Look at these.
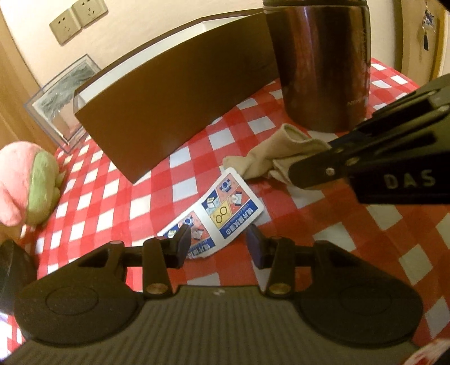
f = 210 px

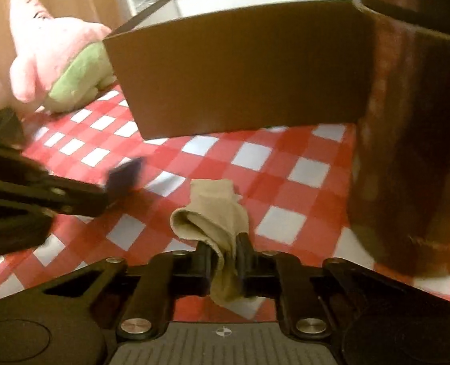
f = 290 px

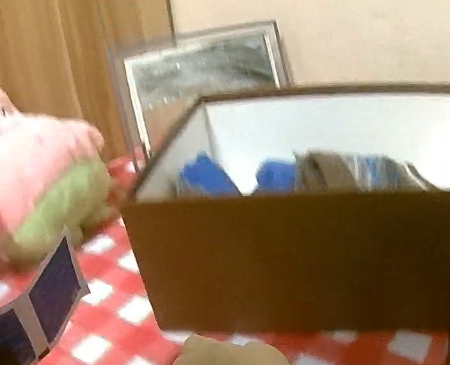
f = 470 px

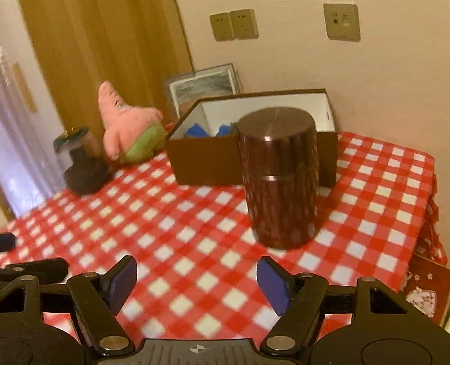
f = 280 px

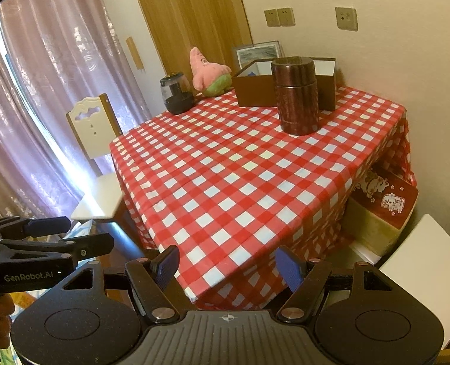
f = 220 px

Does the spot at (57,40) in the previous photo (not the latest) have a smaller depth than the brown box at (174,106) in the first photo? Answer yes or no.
No.
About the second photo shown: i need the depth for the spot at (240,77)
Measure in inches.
9.5
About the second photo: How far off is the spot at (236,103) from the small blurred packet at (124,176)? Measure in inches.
4.6
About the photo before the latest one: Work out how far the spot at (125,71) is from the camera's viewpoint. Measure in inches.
30.5
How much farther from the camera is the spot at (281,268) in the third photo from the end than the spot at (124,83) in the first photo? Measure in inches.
4.7
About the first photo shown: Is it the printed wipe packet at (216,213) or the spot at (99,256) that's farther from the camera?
printed wipe packet at (216,213)
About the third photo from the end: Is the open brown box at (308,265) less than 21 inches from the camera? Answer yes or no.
Yes.
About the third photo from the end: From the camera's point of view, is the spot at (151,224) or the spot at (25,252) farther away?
spot at (25,252)
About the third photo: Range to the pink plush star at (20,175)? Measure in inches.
17.2
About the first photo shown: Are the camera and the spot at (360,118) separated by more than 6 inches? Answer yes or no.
Yes.
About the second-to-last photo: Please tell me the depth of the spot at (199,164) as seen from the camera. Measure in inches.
22.2
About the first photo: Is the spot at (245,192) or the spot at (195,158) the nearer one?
spot at (245,192)
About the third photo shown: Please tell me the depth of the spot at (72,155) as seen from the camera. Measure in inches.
18.6
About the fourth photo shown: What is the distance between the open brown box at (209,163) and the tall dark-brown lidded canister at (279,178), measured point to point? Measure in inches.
9.2
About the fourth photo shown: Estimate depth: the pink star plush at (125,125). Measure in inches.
27.1
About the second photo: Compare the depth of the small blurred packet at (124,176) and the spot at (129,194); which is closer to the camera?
small blurred packet at (124,176)
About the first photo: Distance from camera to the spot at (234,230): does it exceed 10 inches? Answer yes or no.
No.
